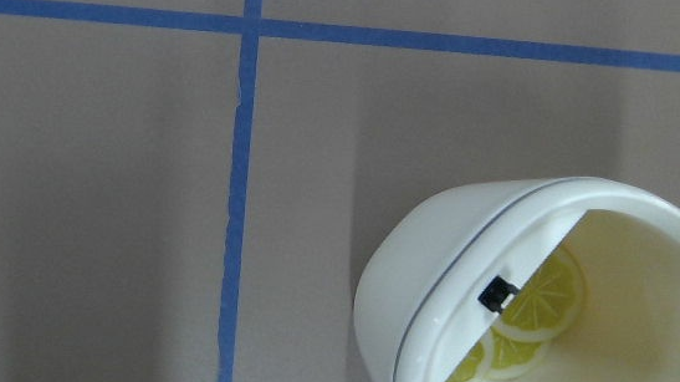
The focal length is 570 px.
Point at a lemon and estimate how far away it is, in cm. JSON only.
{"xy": [546, 306], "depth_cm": 32.6}
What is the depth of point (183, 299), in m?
0.33
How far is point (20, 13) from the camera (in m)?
0.32
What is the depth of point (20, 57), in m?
0.32
